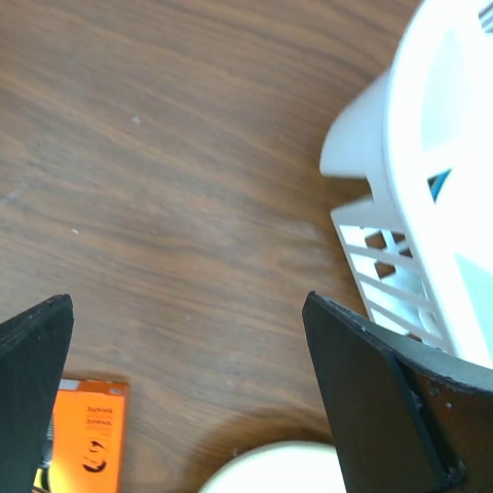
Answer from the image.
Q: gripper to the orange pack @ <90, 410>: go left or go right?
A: left
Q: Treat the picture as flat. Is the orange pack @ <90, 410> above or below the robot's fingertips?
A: below
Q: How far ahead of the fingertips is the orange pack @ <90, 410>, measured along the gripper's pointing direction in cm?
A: 2.1 centimetres
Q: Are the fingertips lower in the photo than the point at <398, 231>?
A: yes
